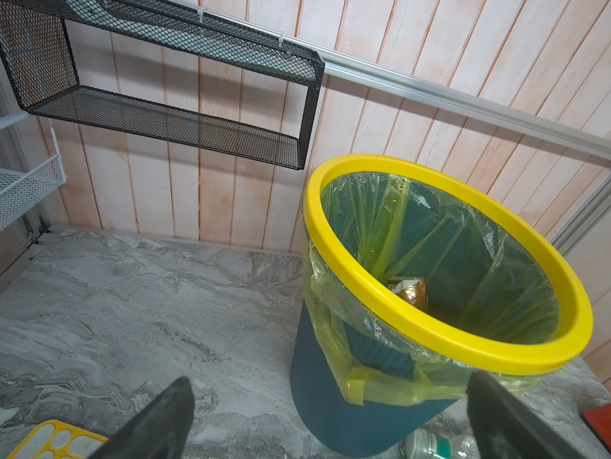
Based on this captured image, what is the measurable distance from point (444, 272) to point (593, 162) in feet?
1.708

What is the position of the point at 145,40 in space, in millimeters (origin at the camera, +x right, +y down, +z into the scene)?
(-167, -186, 312)

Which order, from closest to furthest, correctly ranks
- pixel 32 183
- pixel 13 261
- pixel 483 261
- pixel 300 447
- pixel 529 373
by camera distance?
pixel 529 373 → pixel 483 261 → pixel 300 447 → pixel 32 183 → pixel 13 261

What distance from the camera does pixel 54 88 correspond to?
0.386m

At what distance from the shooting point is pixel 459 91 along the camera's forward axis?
464 millimetres

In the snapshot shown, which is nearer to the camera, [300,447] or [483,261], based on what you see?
[483,261]

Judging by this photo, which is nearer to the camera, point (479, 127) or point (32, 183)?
point (32, 183)

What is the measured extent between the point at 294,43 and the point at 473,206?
327mm

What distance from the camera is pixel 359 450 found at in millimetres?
353

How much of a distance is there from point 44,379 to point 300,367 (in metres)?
0.321

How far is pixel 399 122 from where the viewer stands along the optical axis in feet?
1.716

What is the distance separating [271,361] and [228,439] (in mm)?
109

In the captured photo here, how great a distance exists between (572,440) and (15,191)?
0.898m

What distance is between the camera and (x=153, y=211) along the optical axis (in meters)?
0.600

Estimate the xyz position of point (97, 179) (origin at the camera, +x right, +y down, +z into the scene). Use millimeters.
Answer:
(-384, -87, 558)

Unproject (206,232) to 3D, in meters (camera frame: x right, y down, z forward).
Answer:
(-0.214, 0.006, 0.635)

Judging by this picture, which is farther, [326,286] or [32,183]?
[32,183]

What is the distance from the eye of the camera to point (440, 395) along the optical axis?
193 millimetres

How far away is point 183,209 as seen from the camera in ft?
1.973

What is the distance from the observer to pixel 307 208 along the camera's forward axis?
0.772 ft

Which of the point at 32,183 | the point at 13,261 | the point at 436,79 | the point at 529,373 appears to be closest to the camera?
the point at 529,373

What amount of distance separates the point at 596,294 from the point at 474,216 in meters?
0.578

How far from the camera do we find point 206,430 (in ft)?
1.209
